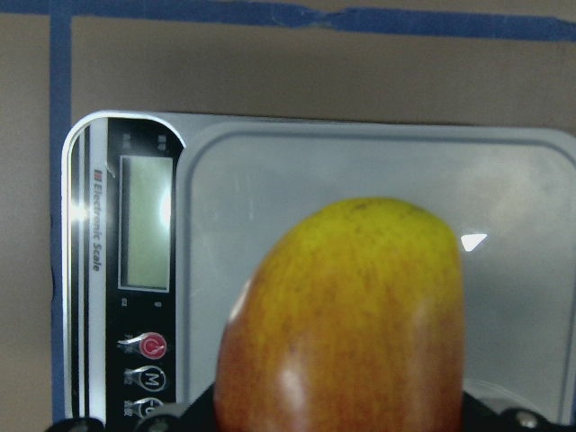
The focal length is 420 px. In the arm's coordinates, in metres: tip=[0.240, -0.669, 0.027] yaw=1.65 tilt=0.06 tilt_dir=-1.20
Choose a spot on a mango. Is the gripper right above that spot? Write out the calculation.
Mango: at (346, 325)
Going straight down, the gripper lands at: (321, 325)
Error right in the image ≈ 0.006 m
Error up in the image ≈ 0.031 m
Image right, in the arm's axes = (cos(yaw), sin(yaw)) = (cos(1.65), sin(1.65)) = (-0.079, 0.997)
Image up, in the arm's axes = (-sin(yaw), cos(yaw)) = (-0.997, -0.079)
Move = error right × image right + error up × image up = 0.006 × (-0.079, 0.997) + 0.031 × (-0.997, -0.079) = (-0.031, 0.004) m
Goal = tip + move = (0.240, -0.669) + (-0.031, 0.004) = (0.209, -0.665) m
Length of the move = √((-0.031)² + 0.004²) = 0.031 m
Lined up (within 0.02 m)? 0.031 ≥ 0.02, so no
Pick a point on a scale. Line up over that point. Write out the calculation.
Scale: at (504, 181)
Going straight down, the gripper lands at: (321, 325)
Error right in the image ≈ 0.075 m
Error up in the image ≈ 0.070 m
Image right, in the arm's axes = (cos(yaw), sin(yaw)) = (cos(1.65), sin(1.65)) = (-0.079, 0.997)
Image up, in the arm's axes = (-sin(yaw), cos(yaw)) = (-0.997, -0.079)
Move = error right × image right + error up × image up = 0.075 × (-0.079, 0.997) + 0.070 × (-0.997, -0.079) = (-0.076, 0.069) m
Goal = tip + move = (0.240, -0.669) + (-0.076, 0.069) = (0.164, -0.600) m
Length of the move = √((-0.076)² + 0.069²) = 0.103 m
Already lined up (within 0.02 m)? 0.103 ≥ 0.02, so no
